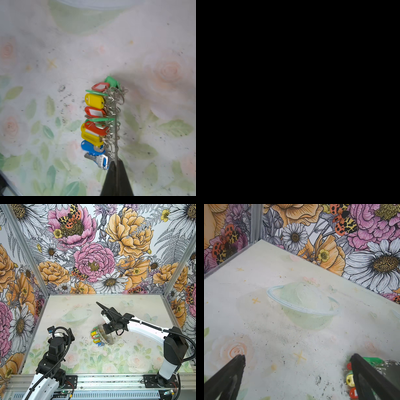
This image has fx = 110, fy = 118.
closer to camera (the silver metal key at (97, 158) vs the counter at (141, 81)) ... The silver metal key
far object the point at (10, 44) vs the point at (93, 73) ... The point at (10, 44)
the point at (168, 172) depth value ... 165 mm
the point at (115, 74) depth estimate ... 213 mm
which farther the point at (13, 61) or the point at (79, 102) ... The point at (13, 61)
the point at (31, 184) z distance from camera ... 267 mm
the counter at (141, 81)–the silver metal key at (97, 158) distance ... 143 mm
